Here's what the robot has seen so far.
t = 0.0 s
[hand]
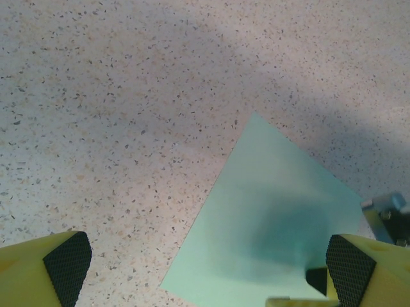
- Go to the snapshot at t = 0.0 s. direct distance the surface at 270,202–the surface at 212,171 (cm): 7
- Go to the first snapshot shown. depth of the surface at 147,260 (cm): 20
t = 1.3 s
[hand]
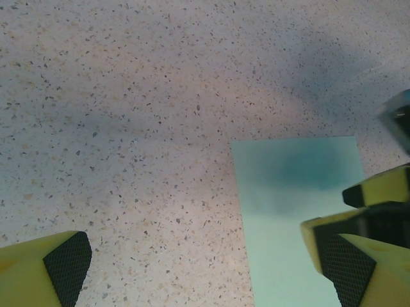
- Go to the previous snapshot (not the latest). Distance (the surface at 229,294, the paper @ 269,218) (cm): 8
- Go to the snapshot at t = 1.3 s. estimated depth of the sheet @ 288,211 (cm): 26
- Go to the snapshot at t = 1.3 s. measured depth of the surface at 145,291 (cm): 19
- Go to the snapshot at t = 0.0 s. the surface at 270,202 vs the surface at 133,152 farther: surface at 270,202
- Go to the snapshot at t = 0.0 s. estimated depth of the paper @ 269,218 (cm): 25
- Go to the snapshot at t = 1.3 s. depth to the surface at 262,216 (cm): 24
